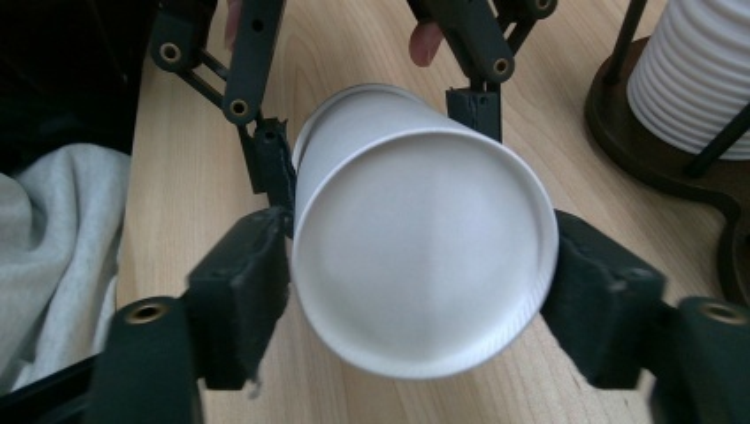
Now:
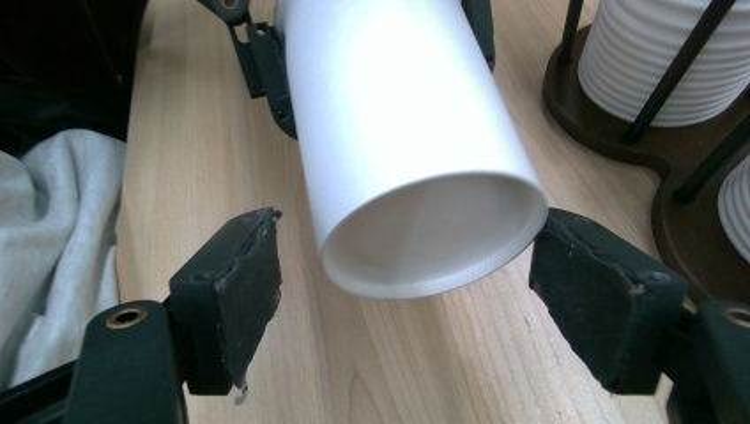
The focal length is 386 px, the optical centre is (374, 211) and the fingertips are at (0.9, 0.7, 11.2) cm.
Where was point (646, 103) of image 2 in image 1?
[717, 134]
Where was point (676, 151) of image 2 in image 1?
[747, 188]
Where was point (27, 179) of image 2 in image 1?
[25, 202]
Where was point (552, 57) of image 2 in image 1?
[598, 74]
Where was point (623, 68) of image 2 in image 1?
[684, 91]
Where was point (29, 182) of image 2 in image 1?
[26, 206]
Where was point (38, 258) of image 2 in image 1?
[27, 300]
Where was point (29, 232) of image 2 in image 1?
[19, 270]
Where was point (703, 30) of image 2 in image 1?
out of view
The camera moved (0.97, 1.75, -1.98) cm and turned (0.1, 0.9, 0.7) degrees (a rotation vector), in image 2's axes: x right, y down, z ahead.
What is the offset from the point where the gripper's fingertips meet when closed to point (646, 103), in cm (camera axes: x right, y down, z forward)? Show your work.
In image 1: (717, 134)
Lens distortion: small
Without the rotation = (717, 134) rotated by (-0.1, -0.9, -0.7) degrees = (705, 132)
Parallax in x = 705 - 646 = 59 px
Pixels from centre = 705 - 374 = 331 px
Depth = (focal length * move right - pixels from centre * move ahead) / parallax = (386 * 0.97 - 331 * (-1.98)) / 59 = (374.42 - (-655.38)) / 59 = 1029.8 / 59 = 17.5 cm
Right of the camera: about 12.5 cm
Down from the camera: about -5.0 cm
From the fingertips = (right, down, depth) - fingertips = (12.5, -5.0, 17.5) - (0.9, 0.7, 11.2) = (11.6, -5.7, 6.3) cm
Would the fingertips close on that exact spot? no
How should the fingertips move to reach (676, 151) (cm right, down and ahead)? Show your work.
In image 1: (747, 188)
Lens distortion: small
Without the rotation = (747, 188) rotated by (-0.1, -0.9, -0.7) degrees = (735, 185)
Parallax in x = 735 - 676 = 59 px
Pixels from centre = 735 - 374 = 361 px
Depth = (focal length * move right - pixels from centre * move ahead) / parallax = (386 * 0.97 - 361 * (-1.98)) / 59 = (374.42 - (-714.78)) / 59 = 1089.2 / 59 = 18.5 cm
Right of the camera: about 14.7 cm
Down from the camera: about -2.9 cm
From the fingertips = (right, down, depth) - fingertips = (14.7, -2.9, 18.5) - (0.9, 0.7, 11.2) = (13.8, -3.6, 7.3) cm
Would the fingertips close on that exact spot? no
